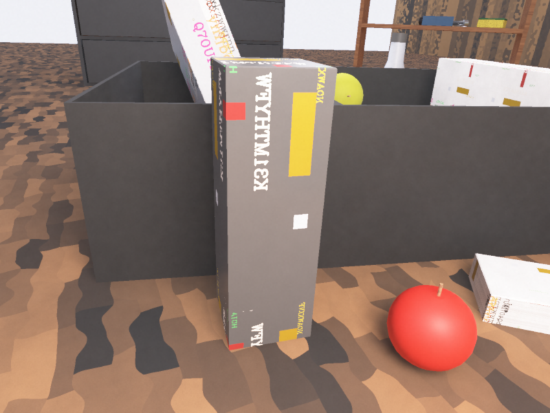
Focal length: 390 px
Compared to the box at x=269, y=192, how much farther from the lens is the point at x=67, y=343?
1.9 inches.
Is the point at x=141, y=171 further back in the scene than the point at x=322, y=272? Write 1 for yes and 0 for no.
0
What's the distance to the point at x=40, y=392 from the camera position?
10.3 inches.
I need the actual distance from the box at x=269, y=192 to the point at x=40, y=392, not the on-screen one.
8.1 inches.
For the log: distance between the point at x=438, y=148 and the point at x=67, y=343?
14.4 inches.
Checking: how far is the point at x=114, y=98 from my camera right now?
18.0 inches.
